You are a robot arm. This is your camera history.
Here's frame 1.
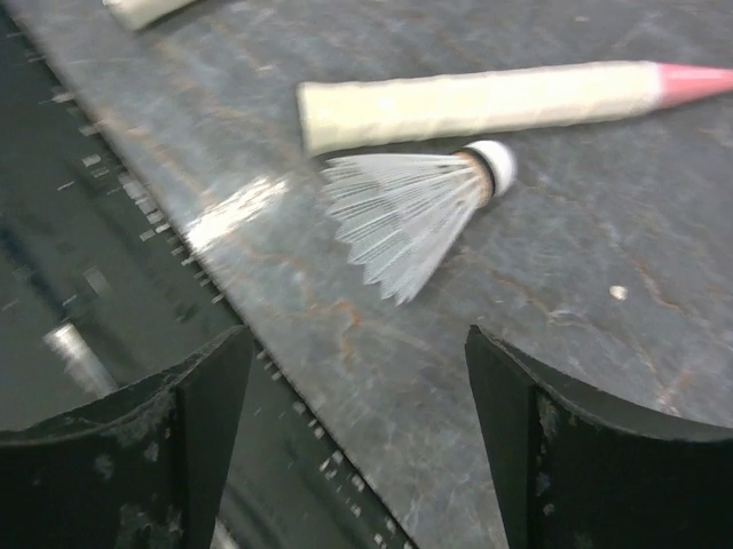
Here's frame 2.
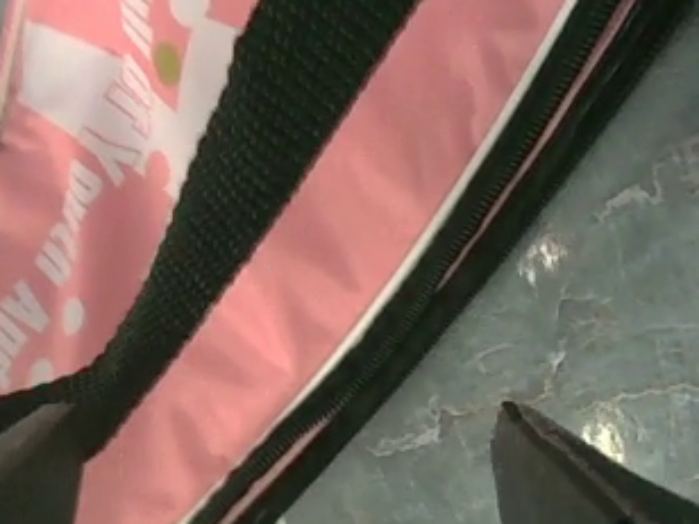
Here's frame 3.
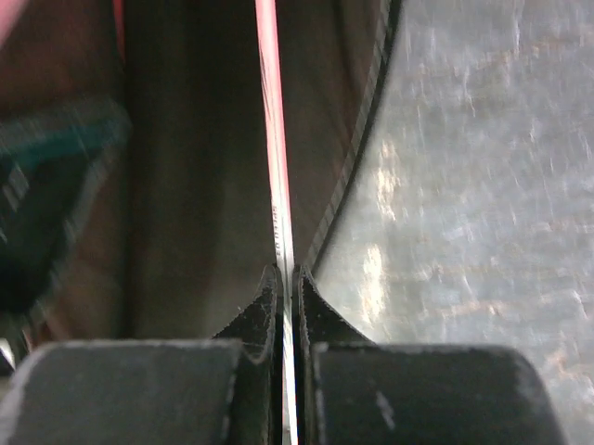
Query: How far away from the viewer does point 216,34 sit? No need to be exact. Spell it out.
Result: ten inches
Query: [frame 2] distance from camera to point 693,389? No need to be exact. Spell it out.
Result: seven inches
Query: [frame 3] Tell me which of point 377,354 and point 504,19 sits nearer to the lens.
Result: point 377,354
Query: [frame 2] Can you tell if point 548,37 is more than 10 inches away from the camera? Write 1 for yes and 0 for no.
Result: 0
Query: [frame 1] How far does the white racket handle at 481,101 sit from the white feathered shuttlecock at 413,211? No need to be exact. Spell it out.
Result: two inches
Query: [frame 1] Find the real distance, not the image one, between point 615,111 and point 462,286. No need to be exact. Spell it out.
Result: four inches
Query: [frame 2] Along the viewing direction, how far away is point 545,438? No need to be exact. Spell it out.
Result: five inches
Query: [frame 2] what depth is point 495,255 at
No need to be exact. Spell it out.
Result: eight inches
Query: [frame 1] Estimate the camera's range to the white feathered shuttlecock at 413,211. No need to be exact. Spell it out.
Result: eight inches
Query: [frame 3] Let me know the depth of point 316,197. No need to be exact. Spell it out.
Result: eleven inches
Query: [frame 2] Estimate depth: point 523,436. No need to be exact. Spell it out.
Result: five inches
